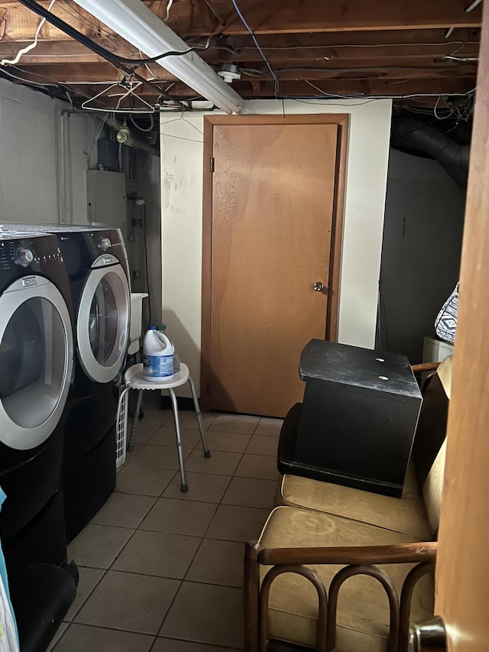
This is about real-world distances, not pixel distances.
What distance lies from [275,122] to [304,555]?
285 cm

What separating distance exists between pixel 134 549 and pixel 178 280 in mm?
1985

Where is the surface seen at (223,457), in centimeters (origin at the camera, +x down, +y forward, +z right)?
(78, 324, -12)

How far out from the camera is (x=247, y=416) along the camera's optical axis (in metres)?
3.93

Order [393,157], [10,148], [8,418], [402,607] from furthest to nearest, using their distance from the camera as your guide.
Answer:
[393,157] → [10,148] → [8,418] → [402,607]

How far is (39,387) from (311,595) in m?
1.17

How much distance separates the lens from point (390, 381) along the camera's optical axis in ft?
7.30

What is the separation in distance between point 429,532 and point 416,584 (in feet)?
1.10

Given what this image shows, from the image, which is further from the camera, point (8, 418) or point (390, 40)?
point (390, 40)

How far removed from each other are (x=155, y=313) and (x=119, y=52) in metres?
2.73

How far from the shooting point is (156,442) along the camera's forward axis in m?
3.40

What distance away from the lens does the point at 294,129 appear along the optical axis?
11.5ft

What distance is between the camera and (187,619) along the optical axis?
76.7 inches

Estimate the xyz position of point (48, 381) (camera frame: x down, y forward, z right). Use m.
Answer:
(0.20, 2.02, -0.72)

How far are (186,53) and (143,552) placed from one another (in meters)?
2.07

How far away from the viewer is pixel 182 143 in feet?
12.1

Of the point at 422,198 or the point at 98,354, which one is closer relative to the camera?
the point at 98,354

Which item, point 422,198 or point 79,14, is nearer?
point 79,14

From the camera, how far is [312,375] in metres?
2.17

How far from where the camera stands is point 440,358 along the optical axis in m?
3.63

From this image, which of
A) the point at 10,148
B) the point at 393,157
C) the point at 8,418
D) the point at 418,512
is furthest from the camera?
the point at 393,157

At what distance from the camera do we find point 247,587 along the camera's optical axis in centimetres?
139

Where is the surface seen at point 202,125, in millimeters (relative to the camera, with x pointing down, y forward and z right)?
(-1324, 3617, -275)
